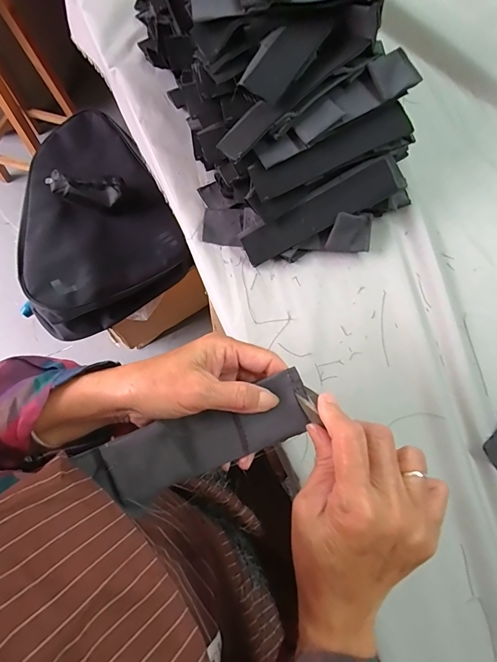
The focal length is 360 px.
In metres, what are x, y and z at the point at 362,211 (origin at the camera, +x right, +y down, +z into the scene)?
(0.132, -0.139, 0.417)

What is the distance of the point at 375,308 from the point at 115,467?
0.32m

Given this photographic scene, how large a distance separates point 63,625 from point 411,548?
182 mm

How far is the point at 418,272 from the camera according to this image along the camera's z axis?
435mm

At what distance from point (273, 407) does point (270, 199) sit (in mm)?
243

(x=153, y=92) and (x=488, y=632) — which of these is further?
(x=153, y=92)

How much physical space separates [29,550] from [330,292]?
13.96 inches

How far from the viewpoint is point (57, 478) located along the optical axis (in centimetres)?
21.9

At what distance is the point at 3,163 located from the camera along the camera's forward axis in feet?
4.18

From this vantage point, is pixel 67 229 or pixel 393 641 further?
pixel 67 229

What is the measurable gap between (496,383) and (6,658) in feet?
1.46

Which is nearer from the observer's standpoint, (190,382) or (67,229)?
(190,382)

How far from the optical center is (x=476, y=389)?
1.252 feet

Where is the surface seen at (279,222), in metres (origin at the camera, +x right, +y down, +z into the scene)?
(0.035, -0.124, 0.411)

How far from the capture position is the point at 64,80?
4.300 ft

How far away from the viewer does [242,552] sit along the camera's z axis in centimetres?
42.3

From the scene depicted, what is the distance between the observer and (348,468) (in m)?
0.20

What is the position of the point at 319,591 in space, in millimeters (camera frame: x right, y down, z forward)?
(40, 150, 206)

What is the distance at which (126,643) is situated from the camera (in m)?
0.19

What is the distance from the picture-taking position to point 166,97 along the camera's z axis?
1.685ft

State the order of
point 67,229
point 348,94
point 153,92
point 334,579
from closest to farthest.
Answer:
point 334,579 → point 348,94 → point 153,92 → point 67,229

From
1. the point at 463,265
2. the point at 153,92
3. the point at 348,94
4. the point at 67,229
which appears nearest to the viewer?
the point at 348,94

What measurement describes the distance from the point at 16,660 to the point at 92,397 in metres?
0.14
